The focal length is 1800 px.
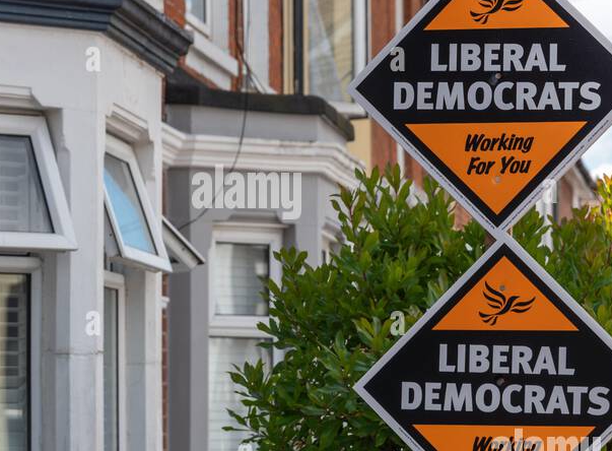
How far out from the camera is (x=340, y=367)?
616 centimetres

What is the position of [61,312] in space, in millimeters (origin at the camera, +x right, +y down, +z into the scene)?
(-1145, 406, 8378)

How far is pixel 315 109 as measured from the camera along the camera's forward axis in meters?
12.3

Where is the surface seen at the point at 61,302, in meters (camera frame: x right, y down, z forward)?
(-1.15, 0.36, 8.38)

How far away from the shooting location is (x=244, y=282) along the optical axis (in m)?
12.5

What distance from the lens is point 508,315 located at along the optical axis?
4745 millimetres

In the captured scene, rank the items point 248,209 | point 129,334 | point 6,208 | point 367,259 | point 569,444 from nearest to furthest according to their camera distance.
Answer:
point 569,444 < point 367,259 < point 6,208 < point 129,334 < point 248,209

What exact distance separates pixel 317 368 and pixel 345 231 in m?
0.57

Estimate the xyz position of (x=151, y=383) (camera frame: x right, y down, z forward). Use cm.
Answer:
(-86, 88, 1004)

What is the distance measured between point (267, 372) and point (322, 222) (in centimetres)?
112

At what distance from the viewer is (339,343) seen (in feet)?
20.4

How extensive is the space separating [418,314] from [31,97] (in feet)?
8.69

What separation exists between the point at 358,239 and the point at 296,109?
563 centimetres

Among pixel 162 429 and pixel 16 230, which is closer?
pixel 16 230

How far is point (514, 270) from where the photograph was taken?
15.6 ft

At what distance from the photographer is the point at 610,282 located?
6.46 m

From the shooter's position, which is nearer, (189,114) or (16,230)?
(16,230)

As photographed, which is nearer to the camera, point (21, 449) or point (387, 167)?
point (387, 167)

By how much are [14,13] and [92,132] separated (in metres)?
0.68

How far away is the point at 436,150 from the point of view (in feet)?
16.2

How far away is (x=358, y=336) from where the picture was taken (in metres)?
6.57

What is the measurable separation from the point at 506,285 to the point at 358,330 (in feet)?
5.17

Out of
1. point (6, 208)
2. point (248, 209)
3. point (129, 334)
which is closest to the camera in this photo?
point (6, 208)
